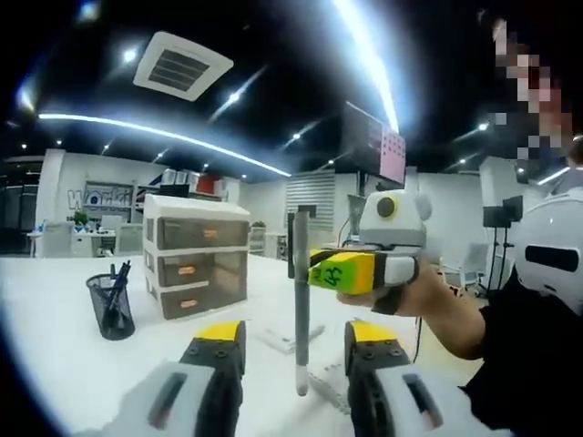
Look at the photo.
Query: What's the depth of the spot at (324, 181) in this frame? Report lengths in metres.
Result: 5.341 metres
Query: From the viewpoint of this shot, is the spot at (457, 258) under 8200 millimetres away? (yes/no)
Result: yes
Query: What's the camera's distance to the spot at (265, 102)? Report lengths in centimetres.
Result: 242.4 centimetres
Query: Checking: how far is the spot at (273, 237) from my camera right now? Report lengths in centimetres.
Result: 445.6 centimetres
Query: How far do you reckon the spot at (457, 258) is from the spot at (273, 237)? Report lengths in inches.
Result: 178.4 inches
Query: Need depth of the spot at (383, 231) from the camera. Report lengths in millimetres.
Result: 192 millimetres
